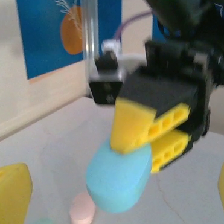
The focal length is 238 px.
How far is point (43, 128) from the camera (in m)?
0.674
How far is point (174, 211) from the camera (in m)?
0.419
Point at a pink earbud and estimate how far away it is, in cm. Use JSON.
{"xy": [81, 211], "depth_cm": 38.8}
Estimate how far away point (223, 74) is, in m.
0.233
